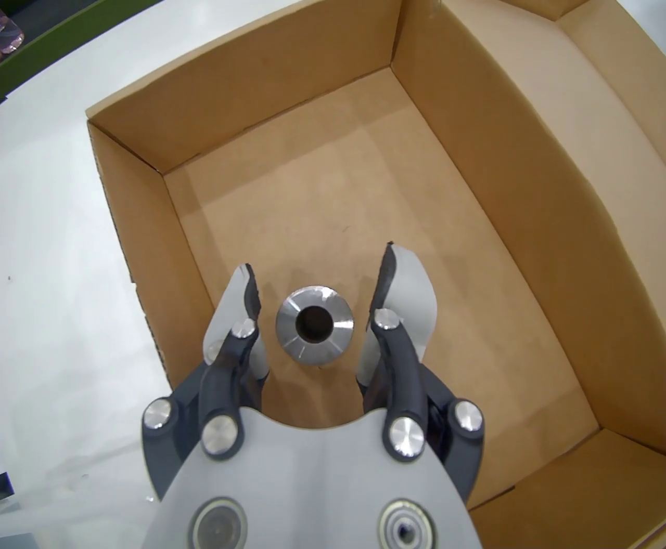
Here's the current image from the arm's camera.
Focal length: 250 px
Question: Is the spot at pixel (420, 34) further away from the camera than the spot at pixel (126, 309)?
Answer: No.

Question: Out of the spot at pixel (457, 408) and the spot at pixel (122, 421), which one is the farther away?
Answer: The spot at pixel (122, 421).

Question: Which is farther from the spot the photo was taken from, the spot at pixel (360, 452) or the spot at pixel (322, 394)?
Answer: The spot at pixel (322, 394).

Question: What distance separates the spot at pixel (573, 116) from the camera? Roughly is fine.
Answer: Approximately 12 cm.

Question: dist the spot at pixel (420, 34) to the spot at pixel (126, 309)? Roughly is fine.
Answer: Approximately 28 cm.

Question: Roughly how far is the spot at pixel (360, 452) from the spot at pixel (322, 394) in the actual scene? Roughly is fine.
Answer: Approximately 11 cm.

